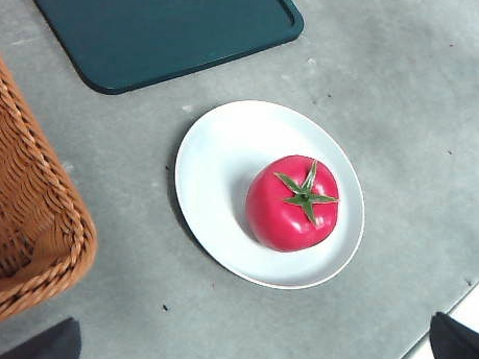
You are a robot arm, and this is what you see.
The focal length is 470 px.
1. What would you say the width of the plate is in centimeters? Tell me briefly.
Around 18.9 cm across.
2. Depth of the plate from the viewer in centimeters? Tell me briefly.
Around 43.0 cm.
